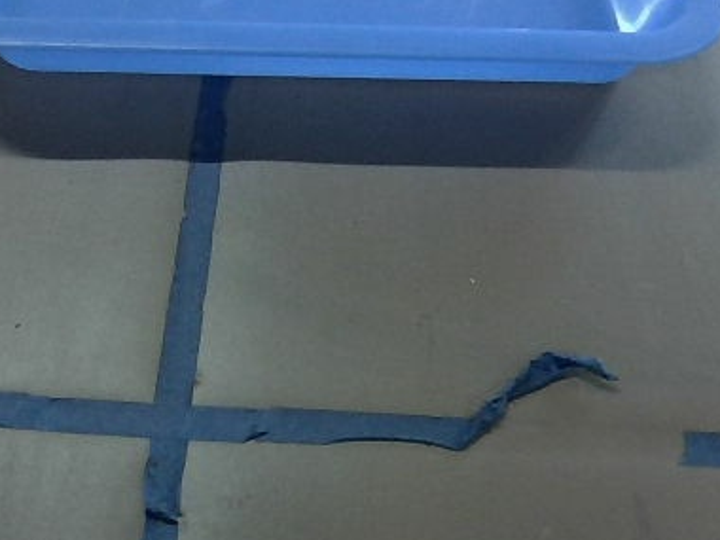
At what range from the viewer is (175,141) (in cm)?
28.3

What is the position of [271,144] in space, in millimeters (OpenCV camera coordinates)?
(-28, -40, 286)

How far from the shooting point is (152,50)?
0.855 feet

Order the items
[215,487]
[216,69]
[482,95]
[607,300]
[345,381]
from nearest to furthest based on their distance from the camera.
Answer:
1. [215,487]
2. [345,381]
3. [607,300]
4. [216,69]
5. [482,95]

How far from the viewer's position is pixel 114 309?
0.801 feet

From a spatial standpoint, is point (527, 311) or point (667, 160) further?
point (667, 160)

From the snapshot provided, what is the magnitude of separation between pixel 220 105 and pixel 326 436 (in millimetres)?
125

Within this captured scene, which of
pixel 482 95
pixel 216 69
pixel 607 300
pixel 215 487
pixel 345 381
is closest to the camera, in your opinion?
pixel 215 487

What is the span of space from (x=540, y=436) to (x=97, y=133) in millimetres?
166

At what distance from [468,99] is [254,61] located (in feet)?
0.24

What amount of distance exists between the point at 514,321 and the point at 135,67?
142 mm

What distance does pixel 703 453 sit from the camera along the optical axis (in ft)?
0.77

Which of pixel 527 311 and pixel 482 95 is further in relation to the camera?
pixel 482 95

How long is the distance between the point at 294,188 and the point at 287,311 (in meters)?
0.05

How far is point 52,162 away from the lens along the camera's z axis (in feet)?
0.90

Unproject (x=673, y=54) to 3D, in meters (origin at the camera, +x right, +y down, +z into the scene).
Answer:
(0.095, -0.065, 0.278)

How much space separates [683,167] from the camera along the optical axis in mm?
298

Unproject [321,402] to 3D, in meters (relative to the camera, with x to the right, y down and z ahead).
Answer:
(-0.010, 0.035, 0.233)

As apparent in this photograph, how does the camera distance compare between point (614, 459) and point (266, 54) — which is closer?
point (614, 459)

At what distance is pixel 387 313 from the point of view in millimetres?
252

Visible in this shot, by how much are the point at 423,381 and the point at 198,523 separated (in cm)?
7.2

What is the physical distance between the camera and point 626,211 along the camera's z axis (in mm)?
284

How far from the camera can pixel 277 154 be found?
0.28 metres
